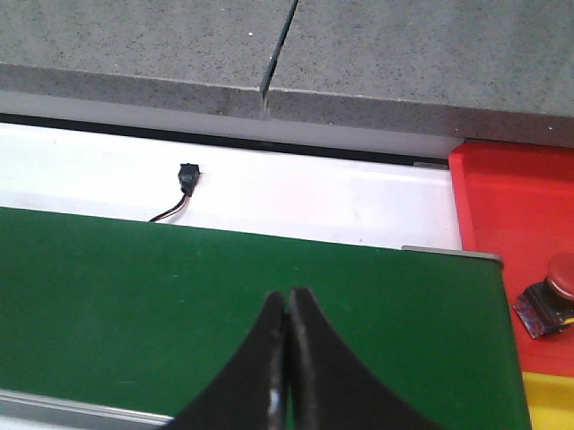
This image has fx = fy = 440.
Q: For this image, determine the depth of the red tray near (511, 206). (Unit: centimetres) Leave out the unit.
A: 48.1
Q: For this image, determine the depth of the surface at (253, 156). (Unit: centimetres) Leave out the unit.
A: 53.6
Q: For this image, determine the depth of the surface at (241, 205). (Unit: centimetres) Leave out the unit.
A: 48.4
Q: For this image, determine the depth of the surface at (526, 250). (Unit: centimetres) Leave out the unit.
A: 44.4
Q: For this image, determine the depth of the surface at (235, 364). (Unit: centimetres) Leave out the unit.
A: 7.9
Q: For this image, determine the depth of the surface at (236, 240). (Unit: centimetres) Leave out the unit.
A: 36.4
